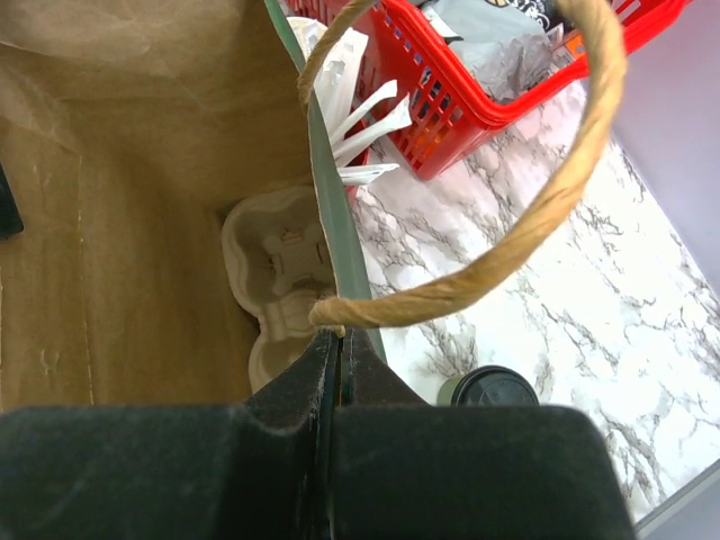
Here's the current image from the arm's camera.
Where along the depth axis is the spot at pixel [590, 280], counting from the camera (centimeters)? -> 59.1 centimeters, roughly.
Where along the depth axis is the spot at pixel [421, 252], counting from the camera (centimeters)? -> 56.7 centimeters, roughly.
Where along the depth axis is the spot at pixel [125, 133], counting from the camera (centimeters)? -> 23.0 centimeters, roughly.
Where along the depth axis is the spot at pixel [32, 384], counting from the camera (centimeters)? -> 16.2 centimeters, roughly.
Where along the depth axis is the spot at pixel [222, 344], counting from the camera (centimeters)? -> 30.5 centimeters, roughly.
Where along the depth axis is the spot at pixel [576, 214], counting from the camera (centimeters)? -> 60.7 centimeters, roughly.
